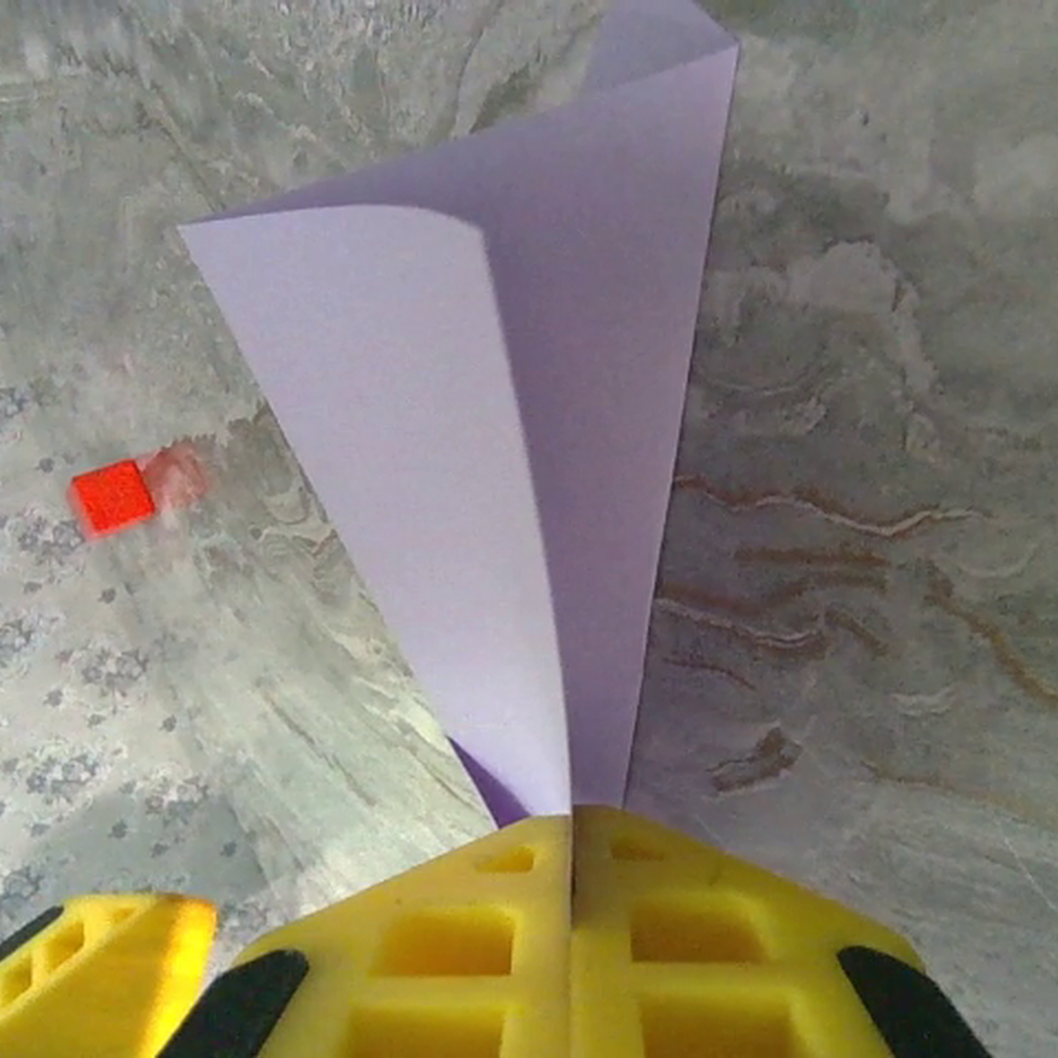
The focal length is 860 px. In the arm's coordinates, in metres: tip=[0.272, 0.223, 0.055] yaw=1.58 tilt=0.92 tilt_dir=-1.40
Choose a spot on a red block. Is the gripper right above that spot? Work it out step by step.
Red block: at (111, 494)
Spot straight below the gripper: (810, 692)
Gap right in the picture ≈ -0.380 m
Gap up in the picture ≈ -0.130 m, after correcting for the viewing angle (in raw pixels, the point is above the landing spot)
Picture right, in the arm's axes = (cos(yaw), sin(yaw)) = (cos(1.58), sin(1.58)) = (-0.009, 1.000)
Picture up, in the arm's axes = (-sin(yaw), cos(yaw)) = (-1.000, -0.009)
Move = gap right * picture right + gap up * picture up = -0.380 * (-0.009, 1.000) + (-0.130) * (-1.000, -0.009) = (0.133, -0.379) m
Goal = tip + move = (0.272, 0.223) + (0.133, -0.379) = (0.405, -0.156) m
Length of the move = sqrt(0.133^2 + (-0.379)^2) = 0.402 m
Lined up (within 0.02 m)? 0.402 >= 0.02, so no
